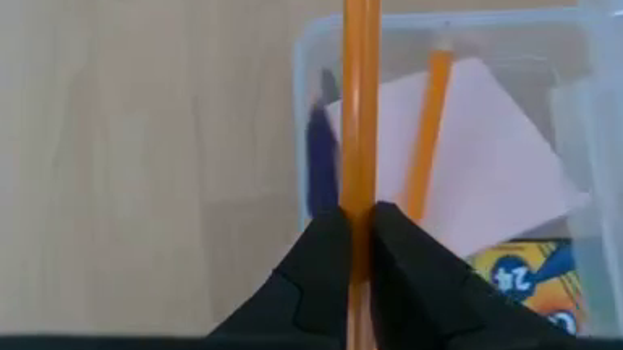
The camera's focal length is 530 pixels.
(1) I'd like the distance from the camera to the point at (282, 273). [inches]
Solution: 3.0 in.
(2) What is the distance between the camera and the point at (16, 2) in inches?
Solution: 9.6 in.
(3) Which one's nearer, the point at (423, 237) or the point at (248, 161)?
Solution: The point at (423, 237).
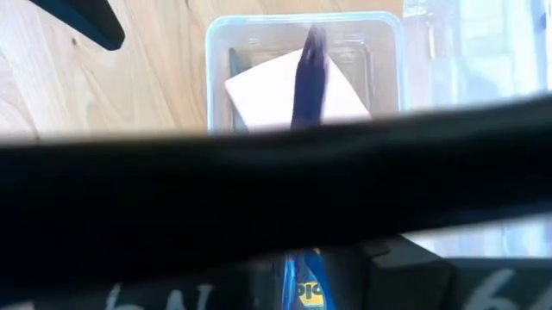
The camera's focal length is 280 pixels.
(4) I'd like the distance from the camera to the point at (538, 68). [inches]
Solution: 8.5 in.
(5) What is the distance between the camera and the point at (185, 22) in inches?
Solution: 8.0 in.
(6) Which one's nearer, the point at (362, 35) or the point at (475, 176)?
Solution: The point at (475, 176).
